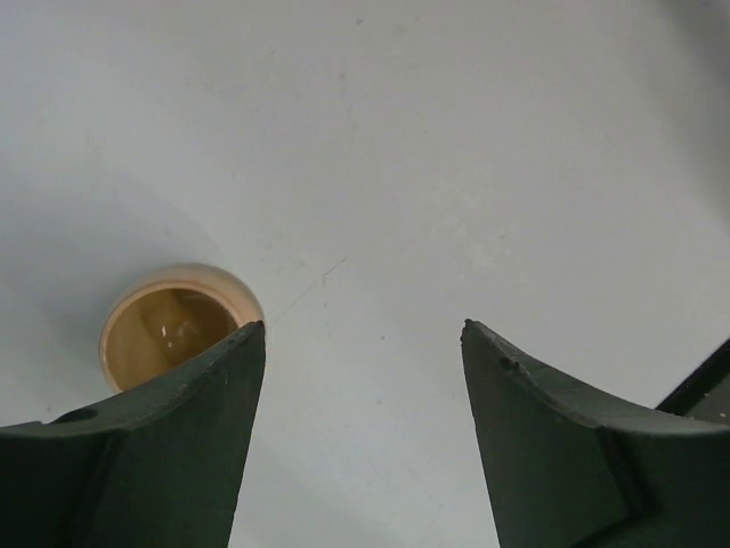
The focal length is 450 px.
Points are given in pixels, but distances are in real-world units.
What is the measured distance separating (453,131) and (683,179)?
0.24 metres

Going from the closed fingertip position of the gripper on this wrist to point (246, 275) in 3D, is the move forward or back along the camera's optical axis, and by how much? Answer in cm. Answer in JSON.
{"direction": "forward", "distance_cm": 20.5}

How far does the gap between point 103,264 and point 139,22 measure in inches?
7.16

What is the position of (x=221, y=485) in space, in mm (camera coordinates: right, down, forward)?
(-34, 49, 104)

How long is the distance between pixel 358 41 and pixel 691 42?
12.45 inches

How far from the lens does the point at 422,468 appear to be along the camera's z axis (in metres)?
0.40

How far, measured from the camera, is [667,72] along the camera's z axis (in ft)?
1.35

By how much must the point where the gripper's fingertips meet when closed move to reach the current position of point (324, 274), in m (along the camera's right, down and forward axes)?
(-0.035, -0.020, 0.217)

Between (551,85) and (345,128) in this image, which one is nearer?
(345,128)

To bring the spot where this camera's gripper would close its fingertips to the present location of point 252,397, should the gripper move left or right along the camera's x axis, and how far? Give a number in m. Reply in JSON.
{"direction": "left", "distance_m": 0.033}

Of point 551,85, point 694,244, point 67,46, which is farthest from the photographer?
point 694,244

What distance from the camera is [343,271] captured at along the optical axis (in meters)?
0.37

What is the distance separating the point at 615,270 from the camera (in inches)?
16.36

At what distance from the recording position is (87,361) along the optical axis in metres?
0.34

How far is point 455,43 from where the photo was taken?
0.37 meters

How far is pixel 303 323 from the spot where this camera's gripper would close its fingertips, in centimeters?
22.4

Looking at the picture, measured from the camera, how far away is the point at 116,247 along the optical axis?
1.101ft

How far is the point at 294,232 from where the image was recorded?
35.9 cm

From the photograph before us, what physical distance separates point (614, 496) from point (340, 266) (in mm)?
315

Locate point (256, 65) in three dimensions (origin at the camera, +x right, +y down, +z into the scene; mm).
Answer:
(-88, -165, 344)

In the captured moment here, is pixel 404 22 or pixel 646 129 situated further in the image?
pixel 646 129

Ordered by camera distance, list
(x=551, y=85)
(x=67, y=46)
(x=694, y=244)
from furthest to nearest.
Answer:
(x=694, y=244) > (x=551, y=85) > (x=67, y=46)

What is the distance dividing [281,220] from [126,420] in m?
0.30

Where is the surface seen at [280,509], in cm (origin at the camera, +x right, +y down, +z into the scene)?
(-7.5, 19.6, 37.4)

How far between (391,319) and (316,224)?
101 mm

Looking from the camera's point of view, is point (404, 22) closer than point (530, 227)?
Yes

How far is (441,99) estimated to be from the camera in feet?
1.23
